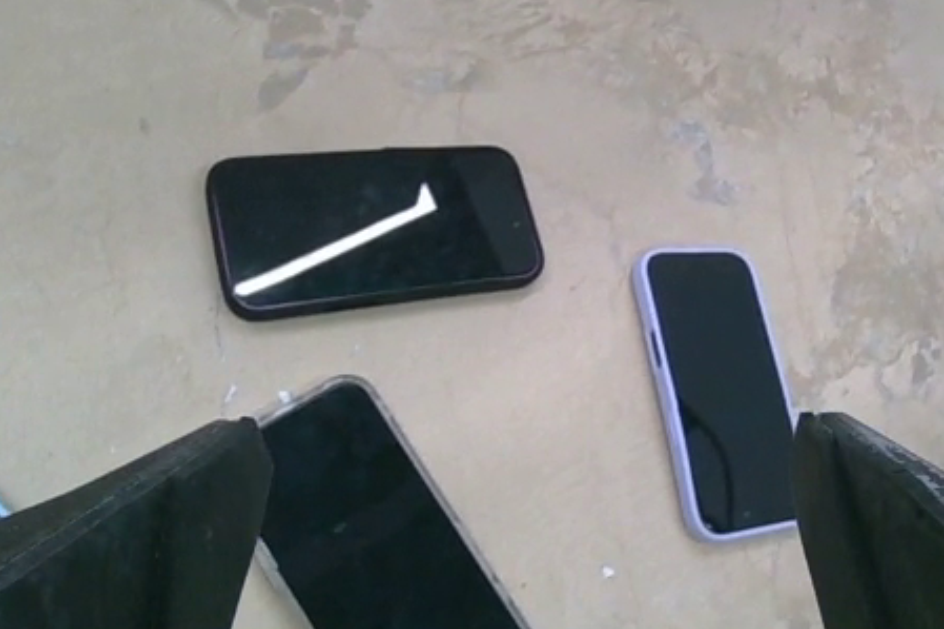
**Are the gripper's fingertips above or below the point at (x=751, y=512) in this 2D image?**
Above.

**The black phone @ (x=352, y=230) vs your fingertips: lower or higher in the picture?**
Higher.

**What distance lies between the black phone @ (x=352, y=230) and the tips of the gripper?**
281 millimeters.

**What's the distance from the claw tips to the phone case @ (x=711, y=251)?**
362 millimeters.

